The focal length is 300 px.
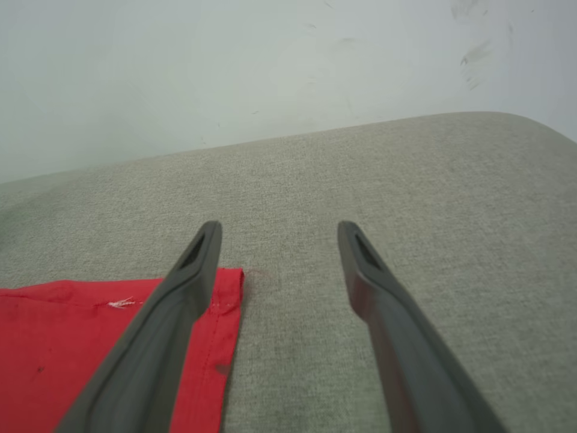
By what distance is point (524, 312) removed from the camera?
16.3 cm

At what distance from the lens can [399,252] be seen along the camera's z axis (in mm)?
200

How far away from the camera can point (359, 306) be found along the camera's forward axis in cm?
8.5

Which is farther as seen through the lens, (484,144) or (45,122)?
(45,122)

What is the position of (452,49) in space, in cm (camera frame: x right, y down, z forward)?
(25.9, -26.6, 46.2)

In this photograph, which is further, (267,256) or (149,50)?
(149,50)

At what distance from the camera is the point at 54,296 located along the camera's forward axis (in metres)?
0.192

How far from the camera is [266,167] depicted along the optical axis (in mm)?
307

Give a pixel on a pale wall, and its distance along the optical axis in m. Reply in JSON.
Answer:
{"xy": [194, 71], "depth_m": 0.462}

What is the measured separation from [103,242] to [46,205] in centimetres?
13.0

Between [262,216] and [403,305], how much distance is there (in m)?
0.177

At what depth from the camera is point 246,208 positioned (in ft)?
0.833

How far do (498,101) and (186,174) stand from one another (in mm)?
547

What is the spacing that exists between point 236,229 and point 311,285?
0.080 meters

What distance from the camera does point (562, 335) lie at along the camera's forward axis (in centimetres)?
15.2

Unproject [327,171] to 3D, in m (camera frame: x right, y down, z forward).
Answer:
(0.037, -0.044, 0.285)

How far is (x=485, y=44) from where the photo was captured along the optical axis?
0.459m

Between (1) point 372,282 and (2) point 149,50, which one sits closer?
(1) point 372,282
